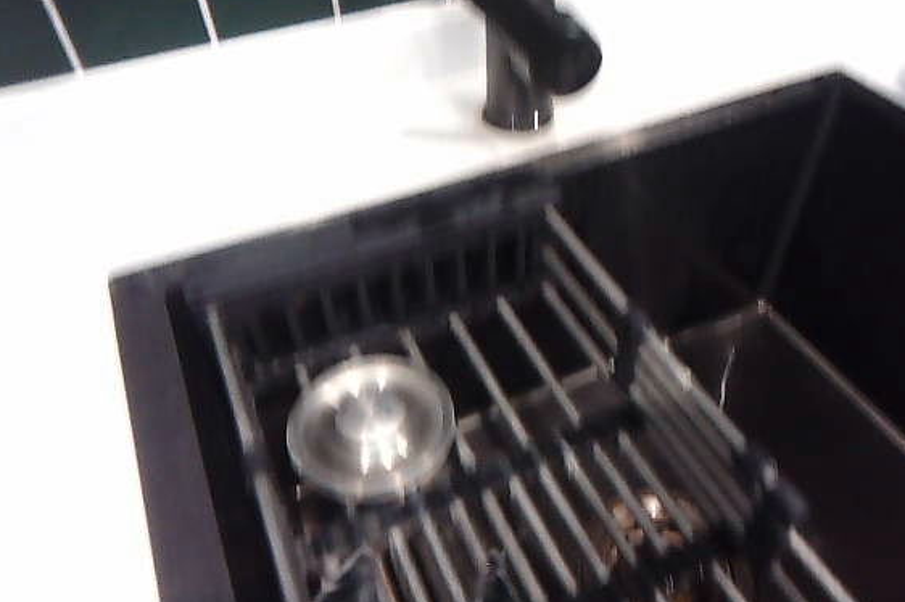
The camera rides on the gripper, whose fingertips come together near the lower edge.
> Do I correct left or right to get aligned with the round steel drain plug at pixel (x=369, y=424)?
Left.
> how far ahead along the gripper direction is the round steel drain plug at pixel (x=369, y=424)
Close to 230 millimeters.
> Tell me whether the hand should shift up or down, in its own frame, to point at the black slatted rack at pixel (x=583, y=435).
In the end effector's frame, pointing straight at the black slatted rack at pixel (x=583, y=435) requires the gripper to move down.
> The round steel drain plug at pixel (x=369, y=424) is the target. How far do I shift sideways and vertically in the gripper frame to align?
It's 60 millimeters to the left and 163 millimeters down in the gripper's frame.
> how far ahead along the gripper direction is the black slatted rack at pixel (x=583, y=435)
Approx. 238 millimeters.
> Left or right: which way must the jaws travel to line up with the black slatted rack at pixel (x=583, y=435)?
right
